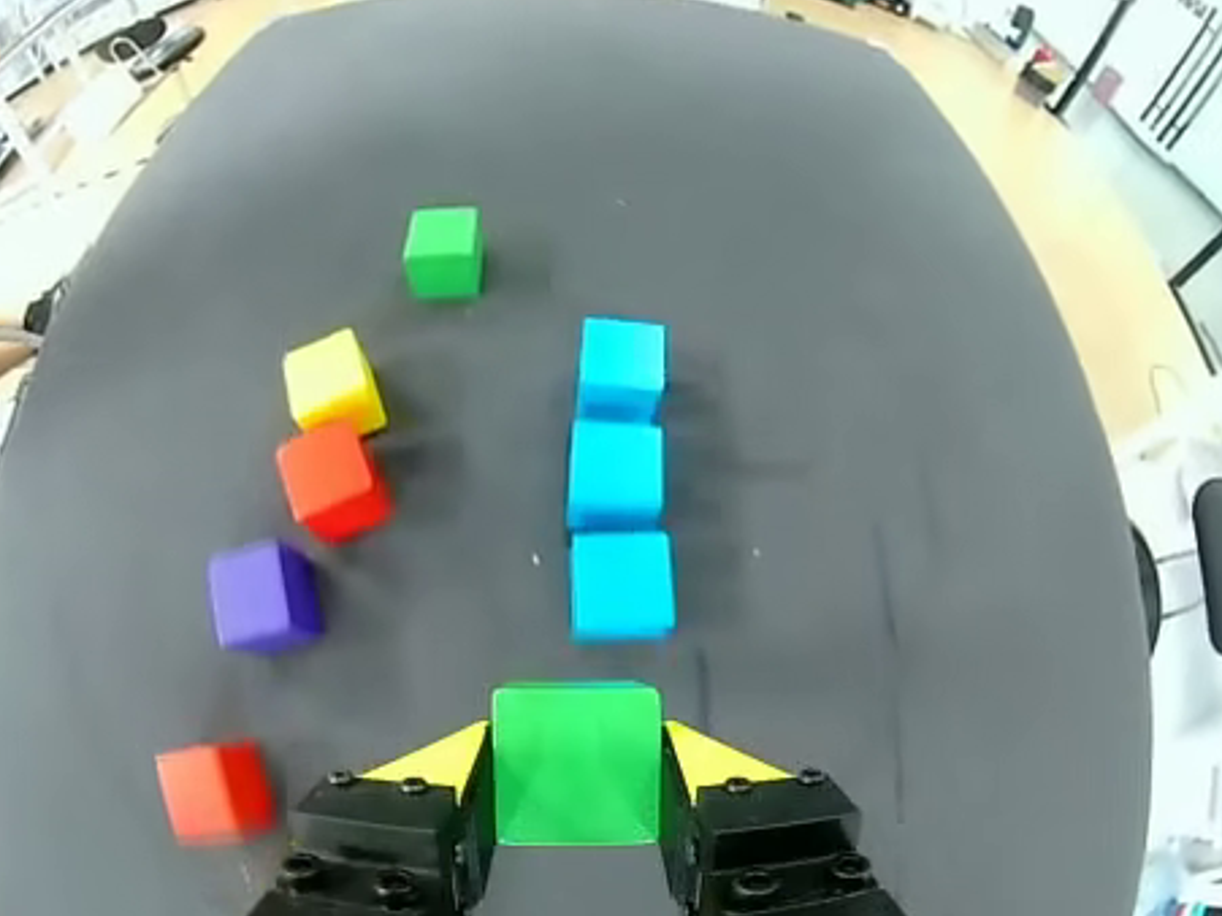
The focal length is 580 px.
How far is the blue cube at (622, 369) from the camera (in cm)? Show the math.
Actual size ≈ 3.1 cm
Opposite edges: (579, 367), (666, 373)
Size in pixels = √((666 − 579)² + (373 − 367)²) = 87 px
Depth = focal length × actual size ÷ size in pixels = 580 × 3.1 ÷ 87 = 20.7 cm
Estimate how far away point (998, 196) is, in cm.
32.5
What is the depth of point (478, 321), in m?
0.235
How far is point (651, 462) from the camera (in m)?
0.189
